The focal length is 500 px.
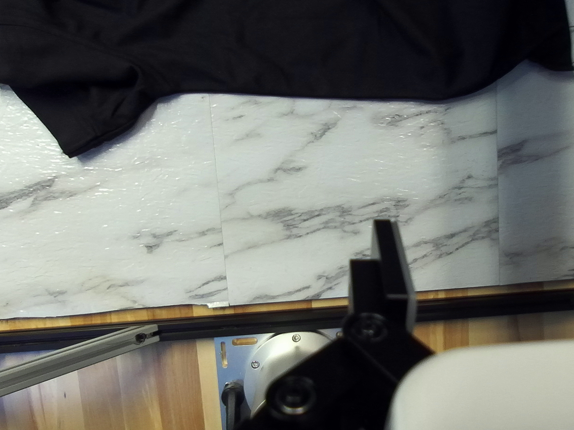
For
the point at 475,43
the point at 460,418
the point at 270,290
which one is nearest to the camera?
the point at 460,418

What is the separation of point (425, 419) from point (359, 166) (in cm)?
48.4

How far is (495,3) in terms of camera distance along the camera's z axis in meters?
0.493

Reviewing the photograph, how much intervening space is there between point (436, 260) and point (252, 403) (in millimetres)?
261

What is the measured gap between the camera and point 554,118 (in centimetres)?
52.3

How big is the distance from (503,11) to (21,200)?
54.1 cm

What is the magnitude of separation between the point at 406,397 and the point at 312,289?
493 millimetres

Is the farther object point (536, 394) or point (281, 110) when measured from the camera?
point (281, 110)

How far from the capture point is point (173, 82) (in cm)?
53.1

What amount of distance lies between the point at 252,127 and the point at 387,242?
430 mm

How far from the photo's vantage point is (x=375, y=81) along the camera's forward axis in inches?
20.56

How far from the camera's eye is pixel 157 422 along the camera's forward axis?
0.594m

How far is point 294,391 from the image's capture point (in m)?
0.091

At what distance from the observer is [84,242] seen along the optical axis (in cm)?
56.0

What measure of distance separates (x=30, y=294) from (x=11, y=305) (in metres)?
0.025

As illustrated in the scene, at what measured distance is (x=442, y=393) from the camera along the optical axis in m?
0.067

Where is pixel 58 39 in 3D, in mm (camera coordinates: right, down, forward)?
(-226, -175, 518)

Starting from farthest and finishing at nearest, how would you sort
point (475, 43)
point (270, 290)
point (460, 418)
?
point (270, 290) → point (475, 43) → point (460, 418)

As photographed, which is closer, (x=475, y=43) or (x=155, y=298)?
(x=475, y=43)

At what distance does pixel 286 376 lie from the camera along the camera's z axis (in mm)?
94

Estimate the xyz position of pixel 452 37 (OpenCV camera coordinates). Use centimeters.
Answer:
(17.2, -18.4, 50.7)

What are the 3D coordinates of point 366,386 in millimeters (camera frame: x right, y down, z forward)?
(16, 35, 100)

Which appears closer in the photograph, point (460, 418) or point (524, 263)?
point (460, 418)
